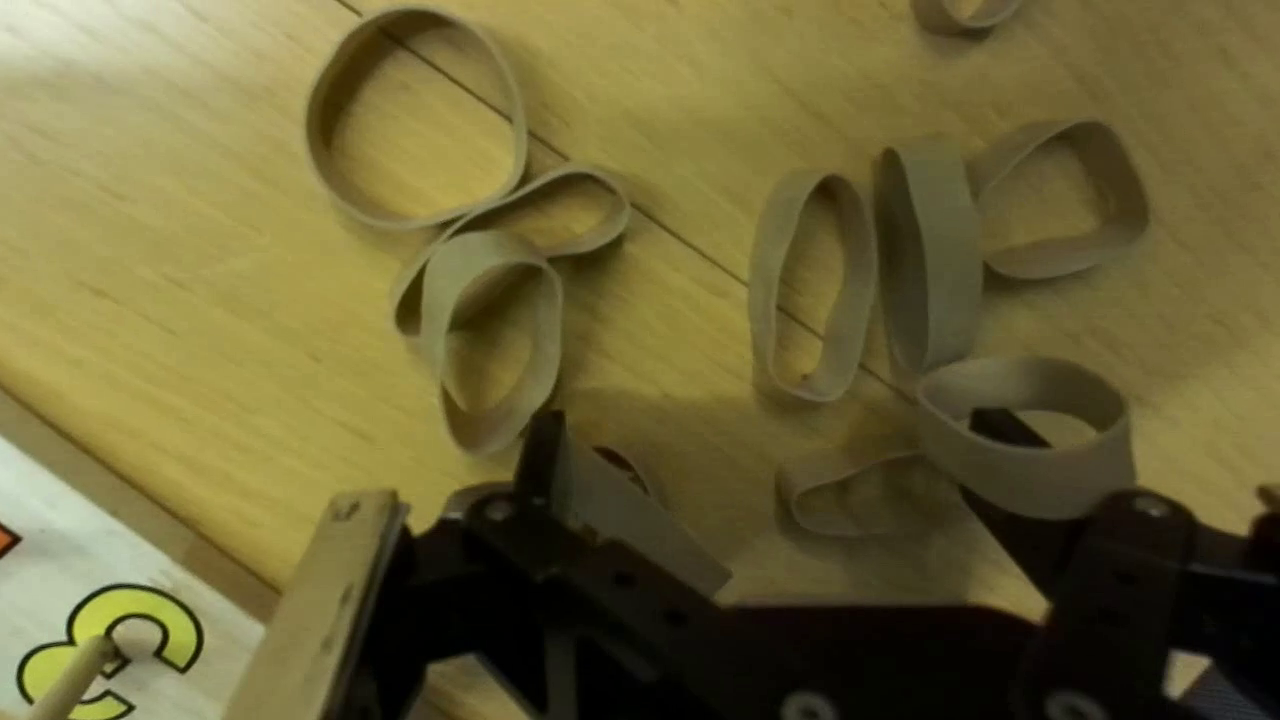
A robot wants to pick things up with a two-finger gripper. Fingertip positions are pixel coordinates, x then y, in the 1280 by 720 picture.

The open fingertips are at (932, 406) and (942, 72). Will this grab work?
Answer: Yes

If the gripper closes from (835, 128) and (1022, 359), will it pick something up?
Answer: No

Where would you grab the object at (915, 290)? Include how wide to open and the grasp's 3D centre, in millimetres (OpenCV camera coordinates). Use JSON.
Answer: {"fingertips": [[693, 288], [1013, 244]], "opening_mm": 79, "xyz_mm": [51, -22, 170]}

